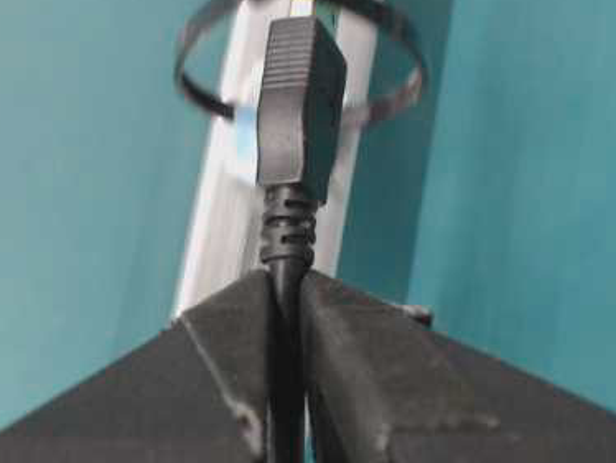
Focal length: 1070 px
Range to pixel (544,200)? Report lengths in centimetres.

Approximately 24.7 cm.

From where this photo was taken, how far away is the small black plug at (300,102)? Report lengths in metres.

Approximately 0.143 m.

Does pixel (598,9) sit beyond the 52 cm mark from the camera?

No.

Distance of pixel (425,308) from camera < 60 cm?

Yes.

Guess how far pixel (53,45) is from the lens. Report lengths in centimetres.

Approximately 23.6 cm.

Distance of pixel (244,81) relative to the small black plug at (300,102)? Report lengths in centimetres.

Approximately 6.7 cm.

